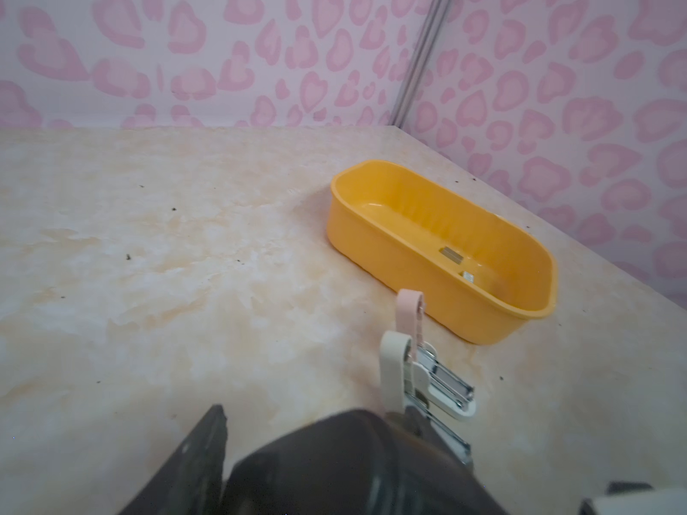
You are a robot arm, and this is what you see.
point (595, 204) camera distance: 60.5 cm.
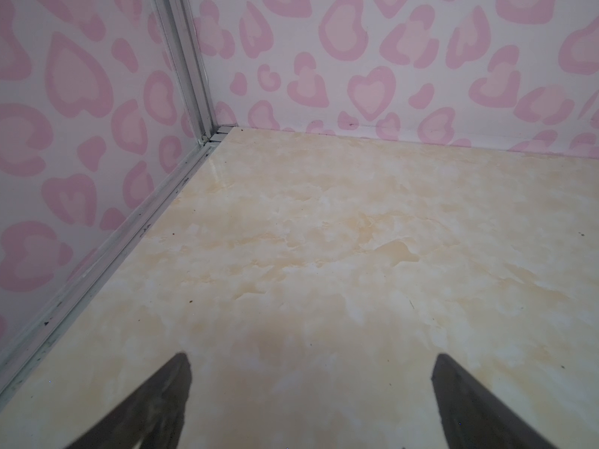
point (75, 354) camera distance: 19.4 cm.
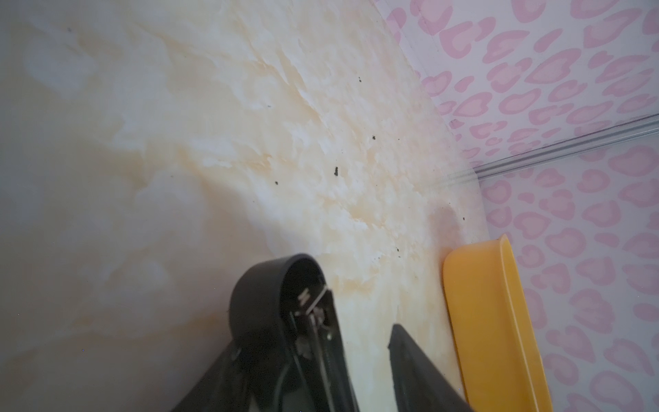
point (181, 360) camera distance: 8.0 cm.
